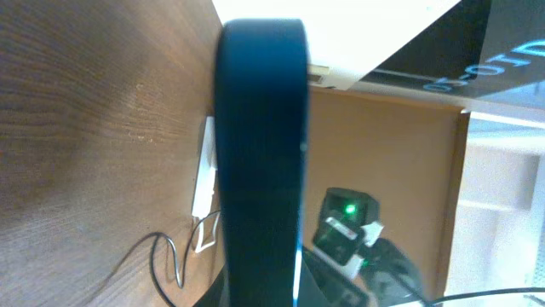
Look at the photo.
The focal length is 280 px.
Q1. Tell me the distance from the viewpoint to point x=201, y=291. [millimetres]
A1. 728 mm

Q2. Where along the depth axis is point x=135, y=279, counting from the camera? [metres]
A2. 0.331 m

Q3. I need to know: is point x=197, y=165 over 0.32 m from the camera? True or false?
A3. true

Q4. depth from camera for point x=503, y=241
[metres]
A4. 1.944 m

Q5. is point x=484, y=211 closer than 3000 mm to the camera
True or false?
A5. true

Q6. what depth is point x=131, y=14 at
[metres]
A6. 0.244 m

